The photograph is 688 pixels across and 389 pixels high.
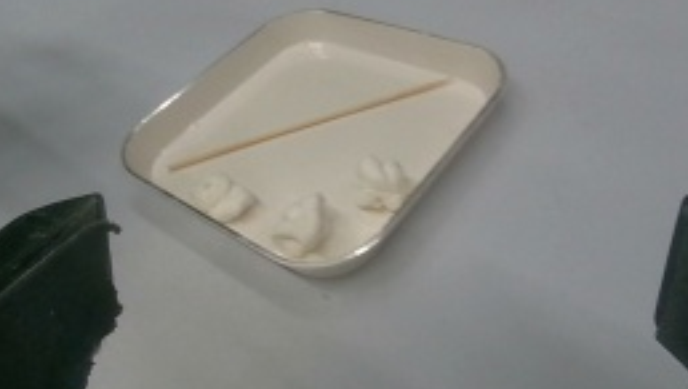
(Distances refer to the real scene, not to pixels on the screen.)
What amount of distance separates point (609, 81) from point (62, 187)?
27.9cm

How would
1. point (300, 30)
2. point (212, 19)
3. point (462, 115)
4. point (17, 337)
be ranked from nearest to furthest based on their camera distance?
point (17, 337), point (462, 115), point (300, 30), point (212, 19)

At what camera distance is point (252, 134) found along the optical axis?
298mm

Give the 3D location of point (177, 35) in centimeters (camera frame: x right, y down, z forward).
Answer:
(-11.2, -10.7, 38.5)

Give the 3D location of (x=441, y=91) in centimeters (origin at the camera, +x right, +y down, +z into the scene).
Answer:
(4.9, -5.2, 29.3)

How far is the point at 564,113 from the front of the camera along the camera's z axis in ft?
0.888

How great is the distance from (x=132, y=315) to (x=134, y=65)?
0.637ft

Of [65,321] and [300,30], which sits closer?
[65,321]

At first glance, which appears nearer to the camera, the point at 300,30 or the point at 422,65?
the point at 422,65

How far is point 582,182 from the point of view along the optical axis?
0.792ft

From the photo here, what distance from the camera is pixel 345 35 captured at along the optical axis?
1.086ft

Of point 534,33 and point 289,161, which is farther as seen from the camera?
point 534,33

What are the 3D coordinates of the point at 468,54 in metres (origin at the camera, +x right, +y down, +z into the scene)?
(0.061, -0.069, 0.286)

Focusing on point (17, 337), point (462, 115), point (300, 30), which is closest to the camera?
point (17, 337)

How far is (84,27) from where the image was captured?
41.7cm

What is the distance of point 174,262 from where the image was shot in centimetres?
25.0

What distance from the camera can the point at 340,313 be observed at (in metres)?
0.220

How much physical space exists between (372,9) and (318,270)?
20.6cm

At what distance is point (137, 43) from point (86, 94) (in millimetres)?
55

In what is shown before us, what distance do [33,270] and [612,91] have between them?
27.0 cm

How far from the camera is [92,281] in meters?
0.077

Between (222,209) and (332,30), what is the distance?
13.9 centimetres

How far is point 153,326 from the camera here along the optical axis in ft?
0.754
